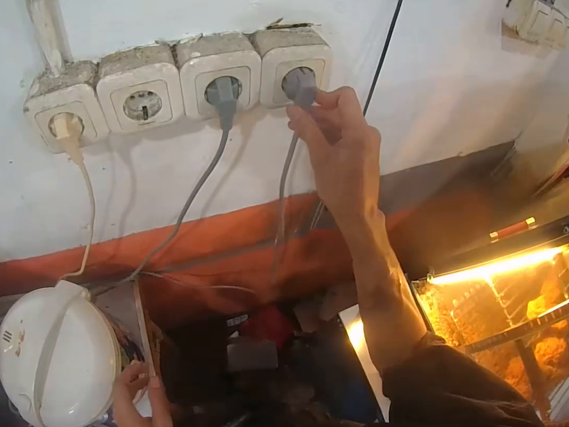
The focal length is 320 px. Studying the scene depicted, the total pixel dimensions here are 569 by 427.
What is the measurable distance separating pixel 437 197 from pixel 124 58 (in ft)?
3.12

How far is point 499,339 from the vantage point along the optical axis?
0.55m

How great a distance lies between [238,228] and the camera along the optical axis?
674 mm

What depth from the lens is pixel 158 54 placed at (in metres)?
0.26

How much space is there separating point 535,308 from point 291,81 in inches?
19.32

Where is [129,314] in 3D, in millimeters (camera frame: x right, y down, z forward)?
(-349, 239, 655)

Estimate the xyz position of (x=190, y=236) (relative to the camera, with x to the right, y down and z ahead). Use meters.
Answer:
(-0.190, 0.048, 0.640)

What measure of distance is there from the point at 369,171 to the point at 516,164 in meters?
0.88

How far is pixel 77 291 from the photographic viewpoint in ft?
1.47

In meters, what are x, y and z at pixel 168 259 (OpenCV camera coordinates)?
(-0.263, 0.108, 0.702)

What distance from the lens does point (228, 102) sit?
11.45 inches

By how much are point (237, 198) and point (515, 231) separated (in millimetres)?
496

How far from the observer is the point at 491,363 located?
1.604 ft

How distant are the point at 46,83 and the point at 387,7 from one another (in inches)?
15.34

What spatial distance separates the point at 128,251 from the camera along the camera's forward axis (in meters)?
0.59

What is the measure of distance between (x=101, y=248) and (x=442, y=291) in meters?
0.69

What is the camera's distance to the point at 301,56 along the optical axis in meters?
0.30

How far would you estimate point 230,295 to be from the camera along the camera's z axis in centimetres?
113.5
